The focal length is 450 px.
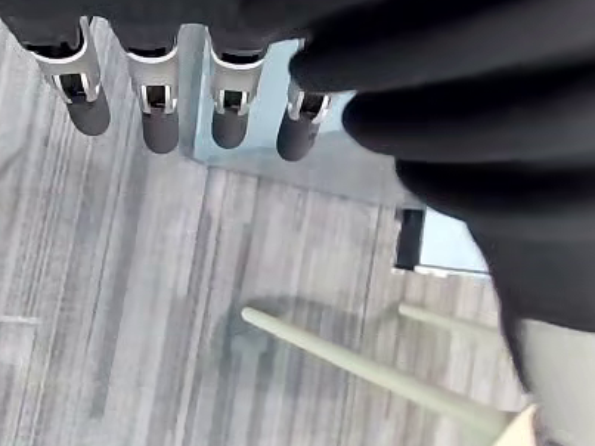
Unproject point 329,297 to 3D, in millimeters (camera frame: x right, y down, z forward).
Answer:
(59, 142, 882)

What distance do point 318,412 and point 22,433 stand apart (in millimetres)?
513

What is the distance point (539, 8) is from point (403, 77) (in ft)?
0.061

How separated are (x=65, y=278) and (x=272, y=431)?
1.541 feet

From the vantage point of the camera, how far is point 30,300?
1.877ft

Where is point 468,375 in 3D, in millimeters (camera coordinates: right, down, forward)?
(412, 369, 1184)

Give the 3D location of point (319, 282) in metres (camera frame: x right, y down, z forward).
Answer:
(0.039, 0.112, 0.863)

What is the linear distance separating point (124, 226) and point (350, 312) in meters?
0.486

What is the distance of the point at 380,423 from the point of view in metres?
1.005

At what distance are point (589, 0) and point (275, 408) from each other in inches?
34.01

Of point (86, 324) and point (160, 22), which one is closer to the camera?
point (160, 22)

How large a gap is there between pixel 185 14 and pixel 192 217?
0.629m

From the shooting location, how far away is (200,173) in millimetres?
692

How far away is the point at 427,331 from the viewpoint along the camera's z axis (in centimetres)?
106.5

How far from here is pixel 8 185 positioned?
1.757 ft

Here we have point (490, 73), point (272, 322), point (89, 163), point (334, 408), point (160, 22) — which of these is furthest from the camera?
point (334, 408)

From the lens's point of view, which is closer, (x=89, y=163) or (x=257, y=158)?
(x=89, y=163)

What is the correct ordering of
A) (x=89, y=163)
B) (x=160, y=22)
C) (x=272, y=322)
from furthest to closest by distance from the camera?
(x=272, y=322), (x=89, y=163), (x=160, y=22)

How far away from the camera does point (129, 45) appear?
0.118 metres

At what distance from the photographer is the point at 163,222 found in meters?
0.666

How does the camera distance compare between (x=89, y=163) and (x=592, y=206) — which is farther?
(x=89, y=163)

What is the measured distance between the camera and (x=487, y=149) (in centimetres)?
7.1

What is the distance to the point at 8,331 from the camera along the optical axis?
1.849 ft
